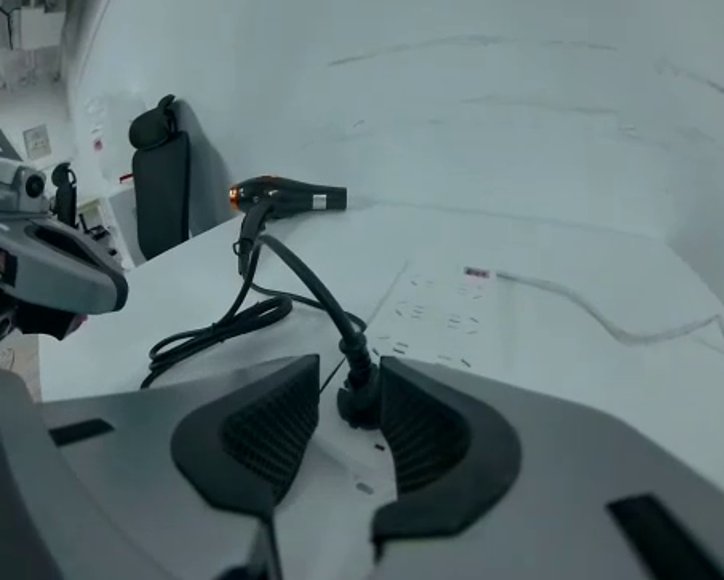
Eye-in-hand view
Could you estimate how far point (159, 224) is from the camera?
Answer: 731 mm.
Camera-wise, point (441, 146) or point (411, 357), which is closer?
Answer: That would be point (411, 357).
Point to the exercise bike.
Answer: This image doesn't seem to have an exercise bike in it.
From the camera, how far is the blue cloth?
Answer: I'd need a view that shows the blue cloth, and this one doesn't.
